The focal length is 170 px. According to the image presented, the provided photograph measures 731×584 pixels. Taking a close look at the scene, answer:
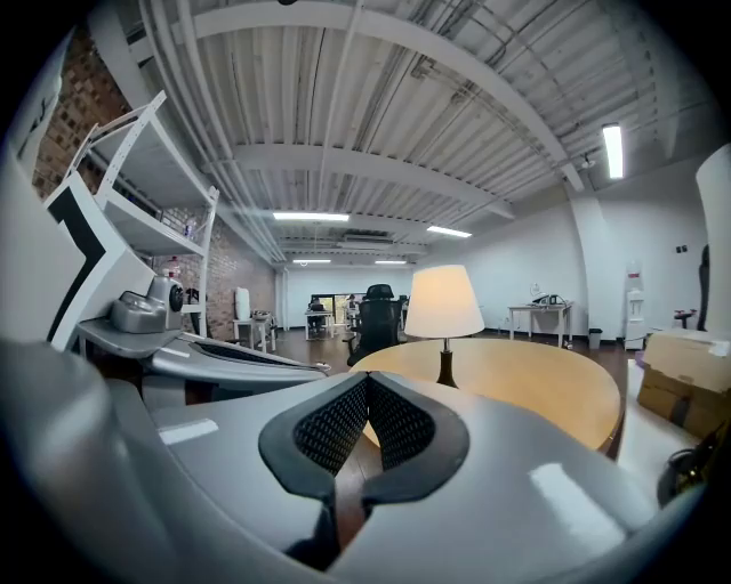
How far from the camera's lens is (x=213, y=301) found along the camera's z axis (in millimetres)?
2000

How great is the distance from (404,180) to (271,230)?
344.8 cm

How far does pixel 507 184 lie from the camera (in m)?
2.395

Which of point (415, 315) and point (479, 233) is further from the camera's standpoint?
point (479, 233)

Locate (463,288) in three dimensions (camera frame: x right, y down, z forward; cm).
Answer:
(23.1, 0.2, 38.5)

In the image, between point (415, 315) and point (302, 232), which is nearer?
point (415, 315)

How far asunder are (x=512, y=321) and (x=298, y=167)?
418.1cm

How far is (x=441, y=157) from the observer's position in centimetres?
205.0

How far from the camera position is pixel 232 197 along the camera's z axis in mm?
2040

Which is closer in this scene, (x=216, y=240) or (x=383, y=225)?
(x=216, y=240)

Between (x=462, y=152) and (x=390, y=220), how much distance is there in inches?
90.15

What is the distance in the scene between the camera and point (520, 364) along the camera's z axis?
1.689ft

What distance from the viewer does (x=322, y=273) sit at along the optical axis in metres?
5.344

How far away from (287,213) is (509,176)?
3809mm

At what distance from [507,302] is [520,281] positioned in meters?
0.589

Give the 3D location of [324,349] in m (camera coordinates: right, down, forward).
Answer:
(-0.925, 1.355, 3.539)

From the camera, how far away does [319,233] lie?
449.9cm

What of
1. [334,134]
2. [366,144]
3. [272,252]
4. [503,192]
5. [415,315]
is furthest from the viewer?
[272,252]

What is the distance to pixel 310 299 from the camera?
5261 millimetres

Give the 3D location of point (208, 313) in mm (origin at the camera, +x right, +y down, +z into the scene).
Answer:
(-2204, 360, 1865)

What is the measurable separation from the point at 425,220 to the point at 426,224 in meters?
0.121

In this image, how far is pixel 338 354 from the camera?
3207mm

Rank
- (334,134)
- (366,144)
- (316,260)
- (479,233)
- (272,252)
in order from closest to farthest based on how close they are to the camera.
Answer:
(334,134)
(366,144)
(479,233)
(272,252)
(316,260)
